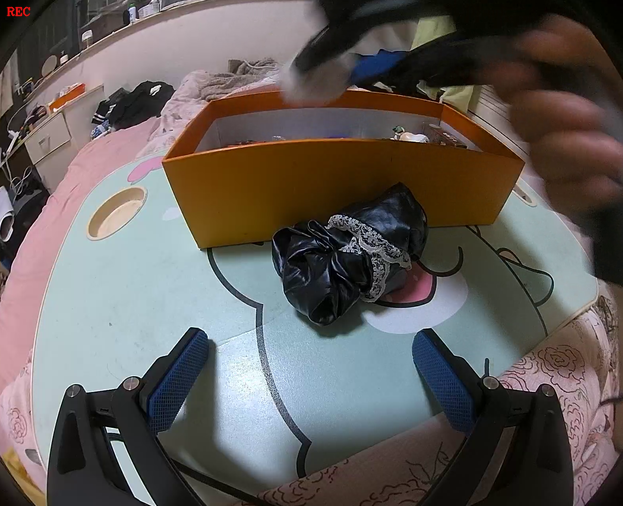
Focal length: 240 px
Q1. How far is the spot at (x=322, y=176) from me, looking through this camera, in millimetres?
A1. About 122 millimeters.

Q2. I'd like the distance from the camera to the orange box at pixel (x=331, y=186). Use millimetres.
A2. About 128 millimeters.

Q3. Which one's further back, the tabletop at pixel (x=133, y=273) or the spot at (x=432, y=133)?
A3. The spot at (x=432, y=133).

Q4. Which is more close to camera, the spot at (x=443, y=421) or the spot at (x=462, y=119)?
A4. The spot at (x=443, y=421).

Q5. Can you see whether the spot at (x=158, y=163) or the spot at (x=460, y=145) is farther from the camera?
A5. The spot at (x=158, y=163).

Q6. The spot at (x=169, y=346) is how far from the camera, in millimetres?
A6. About 109 millimeters.

